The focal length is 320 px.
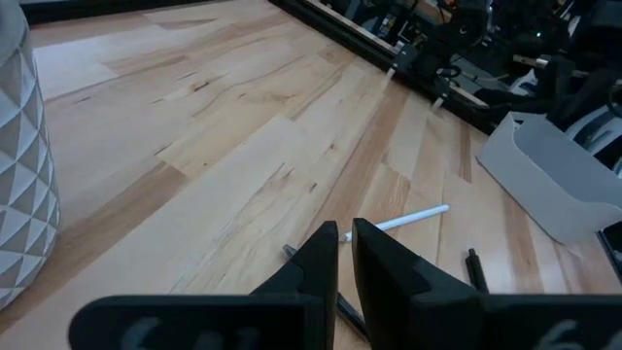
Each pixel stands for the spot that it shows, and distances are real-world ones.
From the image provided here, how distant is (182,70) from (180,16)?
0.460 ft

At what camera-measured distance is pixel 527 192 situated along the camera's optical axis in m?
0.44

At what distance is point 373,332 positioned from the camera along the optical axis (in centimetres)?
8.1

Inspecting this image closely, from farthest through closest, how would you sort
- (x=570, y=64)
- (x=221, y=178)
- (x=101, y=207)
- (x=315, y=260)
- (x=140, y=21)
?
1. (x=570, y=64)
2. (x=140, y=21)
3. (x=221, y=178)
4. (x=101, y=207)
5. (x=315, y=260)

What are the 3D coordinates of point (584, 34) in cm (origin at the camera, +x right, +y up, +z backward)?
(37.2, 19.7, -42.9)

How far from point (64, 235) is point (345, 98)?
0.37 meters

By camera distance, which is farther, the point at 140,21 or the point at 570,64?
the point at 570,64

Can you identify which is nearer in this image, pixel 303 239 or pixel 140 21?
pixel 303 239

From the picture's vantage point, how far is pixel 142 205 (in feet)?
0.72

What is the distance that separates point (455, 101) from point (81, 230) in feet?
2.01

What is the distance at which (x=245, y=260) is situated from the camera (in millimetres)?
223

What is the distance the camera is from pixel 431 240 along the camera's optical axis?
322 millimetres

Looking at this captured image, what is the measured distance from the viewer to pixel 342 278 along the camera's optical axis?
0.25 m

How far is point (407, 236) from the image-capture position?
0.31 metres

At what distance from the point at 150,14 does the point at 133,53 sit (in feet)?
0.36

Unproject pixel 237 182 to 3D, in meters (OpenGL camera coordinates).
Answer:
(-0.066, -0.004, -0.270)

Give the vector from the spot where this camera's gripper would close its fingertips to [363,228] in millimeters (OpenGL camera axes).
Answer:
(5, 4, 14)

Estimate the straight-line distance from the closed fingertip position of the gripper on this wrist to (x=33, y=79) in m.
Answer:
0.13

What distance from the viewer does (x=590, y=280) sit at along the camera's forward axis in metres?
0.40

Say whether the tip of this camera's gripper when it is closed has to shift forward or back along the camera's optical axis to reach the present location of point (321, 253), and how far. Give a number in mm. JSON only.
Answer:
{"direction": "back", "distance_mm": 32}

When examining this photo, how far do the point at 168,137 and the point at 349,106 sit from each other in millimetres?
263

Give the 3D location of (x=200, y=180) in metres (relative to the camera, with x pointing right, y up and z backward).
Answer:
(-0.092, -0.002, -0.254)

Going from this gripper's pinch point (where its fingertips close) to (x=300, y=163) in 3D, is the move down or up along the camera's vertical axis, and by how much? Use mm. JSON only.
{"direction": "up", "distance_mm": 33}

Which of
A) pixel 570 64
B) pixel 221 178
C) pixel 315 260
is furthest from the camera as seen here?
pixel 570 64

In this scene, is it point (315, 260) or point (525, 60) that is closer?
point (315, 260)

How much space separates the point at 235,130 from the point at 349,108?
0.19 metres

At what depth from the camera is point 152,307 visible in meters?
0.04
